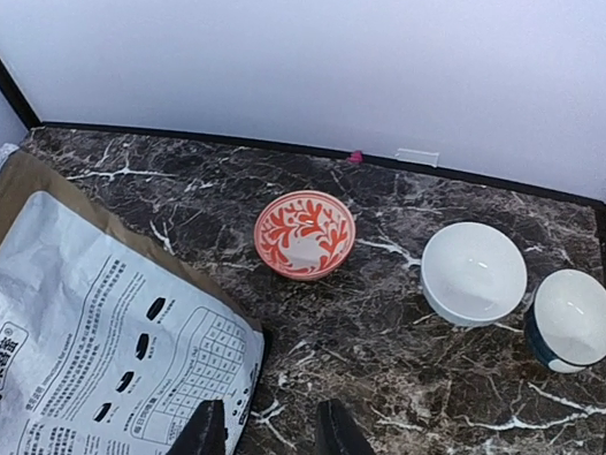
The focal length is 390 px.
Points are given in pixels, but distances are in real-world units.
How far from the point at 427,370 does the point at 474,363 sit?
0.056m

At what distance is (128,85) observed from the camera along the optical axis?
61.4 centimetres

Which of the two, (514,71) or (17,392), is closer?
(17,392)

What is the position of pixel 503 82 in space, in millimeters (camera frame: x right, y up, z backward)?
(257, 180, -434)

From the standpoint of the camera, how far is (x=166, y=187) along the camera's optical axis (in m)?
0.578

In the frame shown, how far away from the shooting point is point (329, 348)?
1.387 ft

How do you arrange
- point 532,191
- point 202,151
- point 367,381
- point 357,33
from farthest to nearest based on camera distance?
1. point 202,151
2. point 532,191
3. point 357,33
4. point 367,381

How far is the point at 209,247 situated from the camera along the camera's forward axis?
0.511m

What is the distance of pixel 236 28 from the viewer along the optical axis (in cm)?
48.0

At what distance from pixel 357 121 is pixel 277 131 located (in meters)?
0.134

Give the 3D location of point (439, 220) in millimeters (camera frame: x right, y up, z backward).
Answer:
(182, 8, -504)

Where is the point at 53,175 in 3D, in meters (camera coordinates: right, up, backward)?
(-0.136, 0.028, -0.184)

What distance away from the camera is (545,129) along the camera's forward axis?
0.463 m

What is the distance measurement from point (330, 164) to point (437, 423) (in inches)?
14.88

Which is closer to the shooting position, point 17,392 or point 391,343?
point 17,392

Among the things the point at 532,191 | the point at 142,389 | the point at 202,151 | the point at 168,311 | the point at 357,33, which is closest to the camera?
the point at 142,389

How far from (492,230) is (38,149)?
0.827 meters

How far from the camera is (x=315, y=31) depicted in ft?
1.504

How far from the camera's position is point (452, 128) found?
518 mm

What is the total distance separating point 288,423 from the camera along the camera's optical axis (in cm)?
37.9

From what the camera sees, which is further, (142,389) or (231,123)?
(231,123)

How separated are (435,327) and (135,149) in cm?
55.3

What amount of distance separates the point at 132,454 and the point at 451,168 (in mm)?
548
